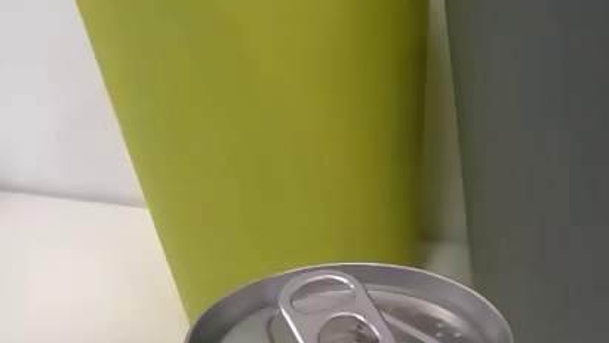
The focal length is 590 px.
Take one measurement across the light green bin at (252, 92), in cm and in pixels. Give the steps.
Real size ≈ 16.3 cm
Opposite edges: (122, 126), (425, 52)
Apparent size = √((425 − 122)² + (126 − 52)²) = 312 px
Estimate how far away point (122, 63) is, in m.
0.273
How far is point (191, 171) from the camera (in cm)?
28.9
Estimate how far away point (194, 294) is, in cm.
33.8
